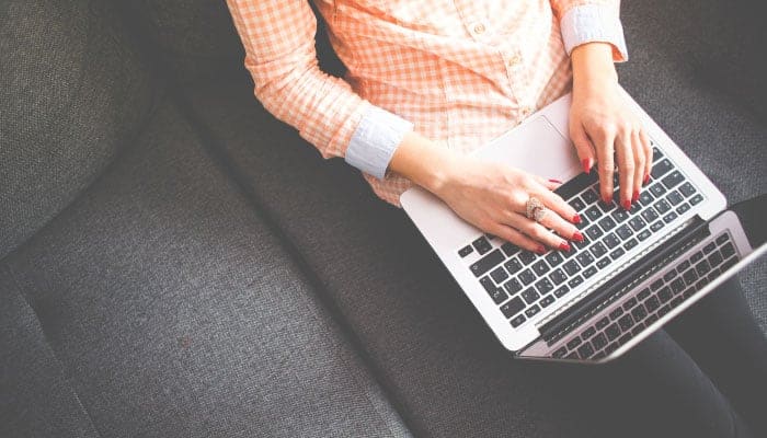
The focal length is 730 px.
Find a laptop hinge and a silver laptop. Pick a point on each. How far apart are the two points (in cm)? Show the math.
Laptop hinge: at (625, 281), depth ≈ 86.6 cm
Silver laptop: at (600, 265), depth ≈ 86.7 cm
Offset in the image plane ≈ 3.4 cm
Depth offset = 86.7 − 86.6 = 0.1 cm
Total distance = √(offset in the image plane² + depth offset²) = √(3.4² + 0.1²) = 3.4 cm
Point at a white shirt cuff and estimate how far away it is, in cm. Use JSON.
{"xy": [376, 141], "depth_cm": 91.0}
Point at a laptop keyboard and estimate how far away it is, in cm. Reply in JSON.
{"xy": [587, 256], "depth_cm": 87.0}
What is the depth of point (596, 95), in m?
0.91
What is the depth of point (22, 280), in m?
1.03
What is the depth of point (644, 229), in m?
0.88
